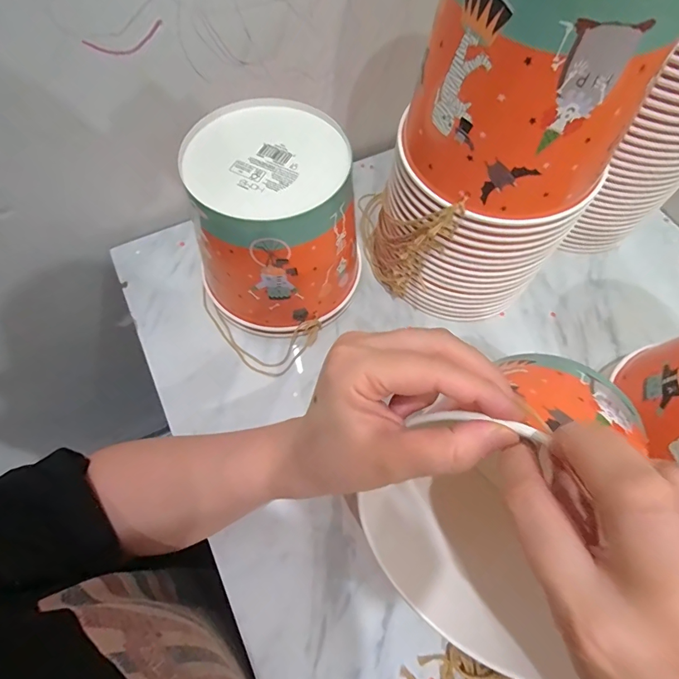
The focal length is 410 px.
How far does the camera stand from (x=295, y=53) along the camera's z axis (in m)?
0.389

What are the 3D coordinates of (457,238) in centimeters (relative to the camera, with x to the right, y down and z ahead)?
(9.2, -7.8, 32.2)

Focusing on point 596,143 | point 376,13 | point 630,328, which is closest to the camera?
point 596,143

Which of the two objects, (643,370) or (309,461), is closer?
(309,461)

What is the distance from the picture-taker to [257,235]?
301 mm

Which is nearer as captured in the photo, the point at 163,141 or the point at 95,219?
the point at 163,141

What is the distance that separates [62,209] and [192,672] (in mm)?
422

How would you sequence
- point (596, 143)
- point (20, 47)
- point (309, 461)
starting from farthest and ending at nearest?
point (20, 47)
point (596, 143)
point (309, 461)

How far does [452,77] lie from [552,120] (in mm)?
63

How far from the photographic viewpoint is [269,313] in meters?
0.383

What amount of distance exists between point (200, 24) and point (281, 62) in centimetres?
8.1

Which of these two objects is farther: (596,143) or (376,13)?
(376,13)

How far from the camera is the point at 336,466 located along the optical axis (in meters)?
0.218

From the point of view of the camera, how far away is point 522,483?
0.541ft

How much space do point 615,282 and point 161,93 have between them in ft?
1.613

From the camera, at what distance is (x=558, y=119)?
233 mm

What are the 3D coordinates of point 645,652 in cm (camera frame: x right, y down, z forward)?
(9.6, 9.8, 13.0)

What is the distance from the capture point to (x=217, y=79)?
0.373m

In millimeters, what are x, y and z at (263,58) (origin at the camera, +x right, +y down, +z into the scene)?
(-69, -257, 379)

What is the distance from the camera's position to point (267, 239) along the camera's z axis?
30.4 centimetres

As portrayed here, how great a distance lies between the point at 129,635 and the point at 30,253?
39.4 cm

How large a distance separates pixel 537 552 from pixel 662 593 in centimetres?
3.7

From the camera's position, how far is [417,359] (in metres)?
0.192
